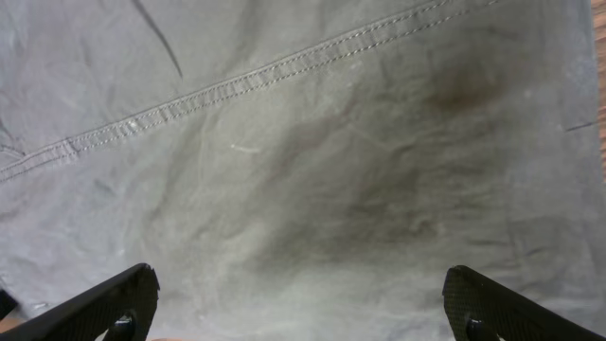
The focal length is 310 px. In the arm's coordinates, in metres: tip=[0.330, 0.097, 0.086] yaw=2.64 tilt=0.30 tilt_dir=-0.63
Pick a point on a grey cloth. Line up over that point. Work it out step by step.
Grey cloth: pixel (385, 160)
Spot straight below the gripper: (349, 170)
Gap right in the image ≈ 0.019 m
Gap up in the image ≈ 0.008 m
Image right, in the arm's axes = (cos(yaw), sin(yaw)) = (cos(2.64), sin(2.64)) = (-0.877, 0.481)
Image up, in the arm's axes = (-sin(yaw), cos(yaw)) = (-0.481, -0.877)
Move = gap right * image right + gap up * image up = 0.019 * (-0.877, 0.481) + 0.008 * (-0.481, -0.877) = (-0.021, 0.002) m
New position = tip + move = (0.330, 0.097) + (-0.021, 0.002) = (0.309, 0.099) m
Distance to move = sqrt((-0.021)^2 + 0.002^2) = 0.021 m
Lined up to begin with (within 0.02 m)? 0.021 >= 0.02, so no
